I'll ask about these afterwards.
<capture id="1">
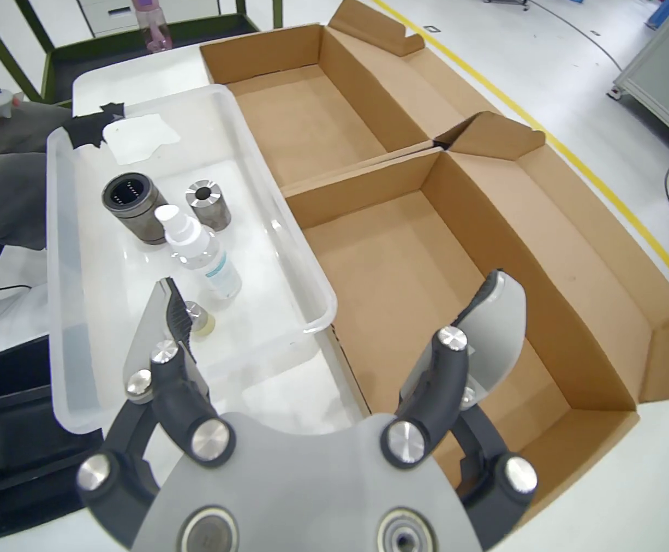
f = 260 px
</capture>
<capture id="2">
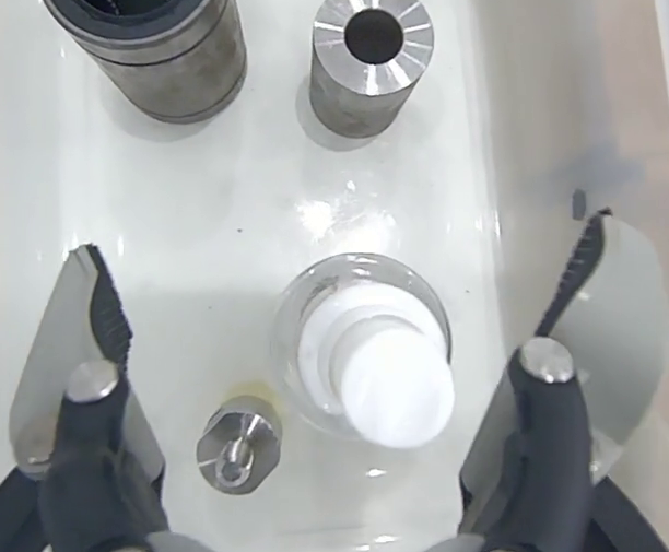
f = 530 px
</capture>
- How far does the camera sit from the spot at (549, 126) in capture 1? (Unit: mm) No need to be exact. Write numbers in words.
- one thousand five hundred thirty-four millimetres
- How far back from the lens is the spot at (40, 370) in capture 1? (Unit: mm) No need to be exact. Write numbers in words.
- four hundred ninety-five millimetres
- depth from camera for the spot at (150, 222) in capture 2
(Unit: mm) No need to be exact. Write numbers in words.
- two hundred two millimetres
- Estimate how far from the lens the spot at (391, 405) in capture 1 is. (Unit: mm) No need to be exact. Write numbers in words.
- two hundred fifty-nine millimetres
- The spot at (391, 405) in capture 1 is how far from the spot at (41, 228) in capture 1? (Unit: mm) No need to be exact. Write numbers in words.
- six hundred fifty-nine millimetres
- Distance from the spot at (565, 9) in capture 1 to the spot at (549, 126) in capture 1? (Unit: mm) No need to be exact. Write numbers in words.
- three thousand thirty-three millimetres
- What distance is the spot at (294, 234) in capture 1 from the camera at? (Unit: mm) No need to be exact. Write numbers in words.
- two hundred twelve millimetres
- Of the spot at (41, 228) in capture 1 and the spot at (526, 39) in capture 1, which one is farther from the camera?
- the spot at (526, 39) in capture 1
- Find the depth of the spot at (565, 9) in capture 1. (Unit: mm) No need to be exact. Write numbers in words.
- two thousand seven hundred six millimetres
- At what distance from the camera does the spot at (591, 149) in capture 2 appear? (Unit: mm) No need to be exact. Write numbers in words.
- one hundred fifty millimetres
